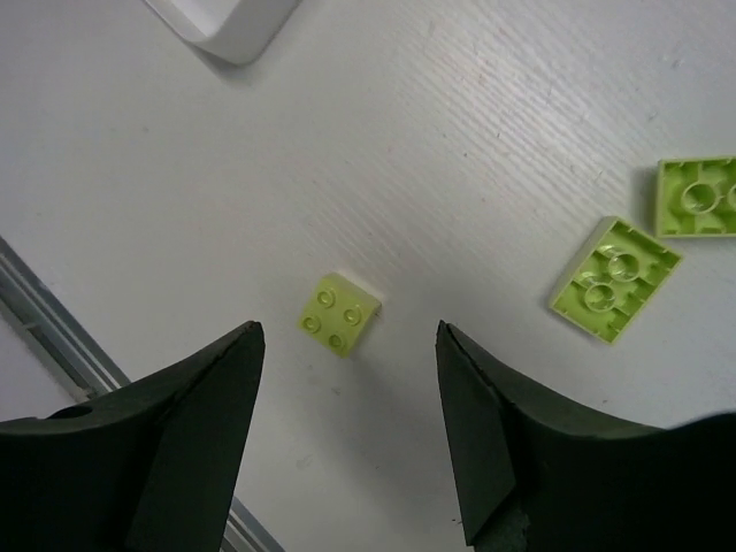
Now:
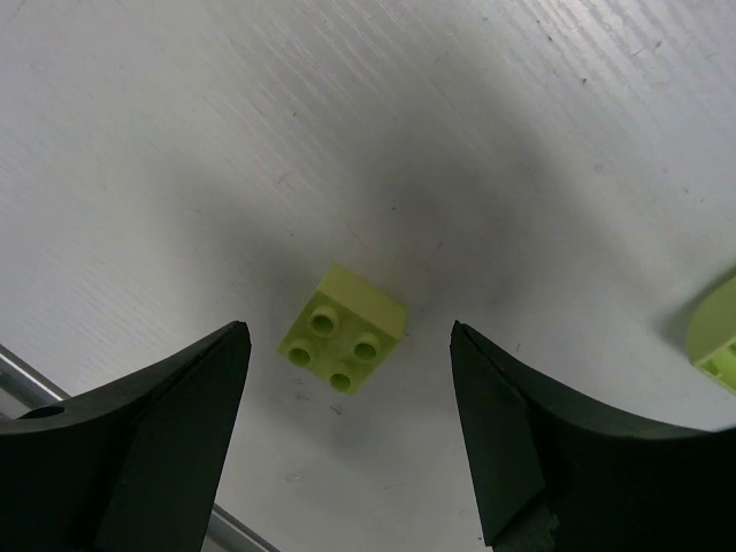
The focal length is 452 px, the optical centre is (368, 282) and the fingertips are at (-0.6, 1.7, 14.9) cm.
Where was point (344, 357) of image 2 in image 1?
[338, 326]
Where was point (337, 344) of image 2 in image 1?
[333, 315]
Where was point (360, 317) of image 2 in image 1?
[347, 296]
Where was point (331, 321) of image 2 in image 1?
[329, 296]
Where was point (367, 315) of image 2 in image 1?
[352, 296]
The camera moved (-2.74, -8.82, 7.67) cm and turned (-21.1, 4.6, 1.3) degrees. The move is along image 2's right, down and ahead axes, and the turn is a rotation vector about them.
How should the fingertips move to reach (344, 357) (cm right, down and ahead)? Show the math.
In image 1: (338, 326)
Lens distortion: small
With the camera's turn undone = (338, 326) rotated by (21.1, -4.6, -1.3) degrees = (298, 157)
Parallax in y = 157 - 357 = -200 px
Pixels from centre = 157 - 282 = -125 px
Depth = (focal length * move down - pixels from centre * move ahead) / parallax = (452 * (-8.82) - (-125) * 7.67) / (-200) = (-3986.64 - (-958.75)) / (-200) = -3027.89 / (-200) = 15.1 cm
Right of the camera = (x - centre x) * depth / focal length = (344 - 368) * 15.1 / 452 = -0.8 cm
Down from the camera = (y - centre y) * depth / focal length = (357 - 282) * 15.1 / 452 = 2.5 cm
From the fingertips = (right, down, depth) - fingertips = (-0.8, 2.5, 15.1) - (-0.6, 1.7, 14.9) = (-0.2, 0.8, 0.2) cm
Between the fingers? yes
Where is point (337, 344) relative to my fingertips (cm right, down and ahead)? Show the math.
In image 1: (333, 315)
Lens distortion: small
With the camera's turn undone = (333, 315) rotated by (21.1, -4.6, -1.3) degrees = (292, 145)
Parallax in y = 145 - 344 = -199 px
Pixels from centre = 145 - 282 = -137 px
Depth = (focal length * move down - pixels from centre * move ahead) / parallax = (452 * (-8.82) - (-137) * 7.67) / (-199) = (-3986.64 - (-1050.79)) / (-199) = -2935.85 / (-199) = 14.8 cm
Right of the camera = (x - centre x) * depth / focal length = (337 - 368) * 14.8 / 452 = -1.0 cm
Down from the camera = (y - centre y) * depth / focal length = (344 - 282) * 14.8 / 452 = 2.0 cm
From the fingertips = (right, down, depth) - fingertips = (-1.0, 2.0, 14.8) - (-0.6, 1.7, 14.9) = (-0.4, 0.3, -0.1) cm
Between the fingers? yes
